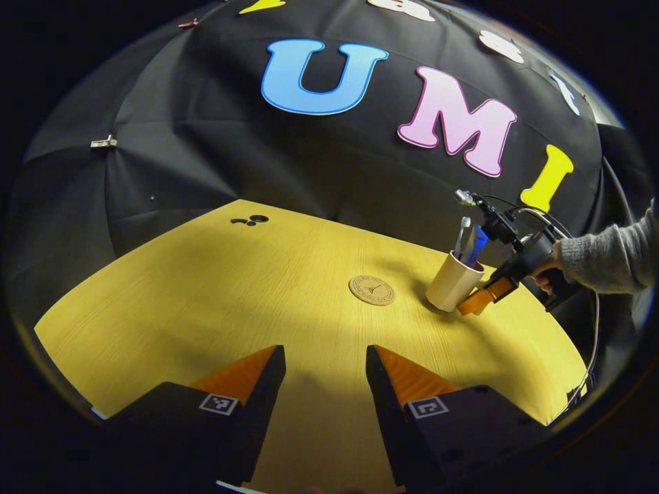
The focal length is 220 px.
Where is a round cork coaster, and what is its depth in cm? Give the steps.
Location: (372, 289)
Opposite edges: (349, 282), (394, 298)
Apparent span = √((394 − 349)² + (298 − 282)²) = 48 px
True span ≈ 9.4 cm
Depth = focal length × true span ÷ apparent span = 220 × 9.4 ÷ 48 = 43.1 cm
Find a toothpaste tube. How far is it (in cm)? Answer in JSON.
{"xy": [478, 247], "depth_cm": 33.8}
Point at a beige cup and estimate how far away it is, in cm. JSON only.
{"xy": [451, 283], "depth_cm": 36.0}
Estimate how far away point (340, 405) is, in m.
0.18
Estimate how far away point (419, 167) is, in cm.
53.4
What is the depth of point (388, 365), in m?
0.12
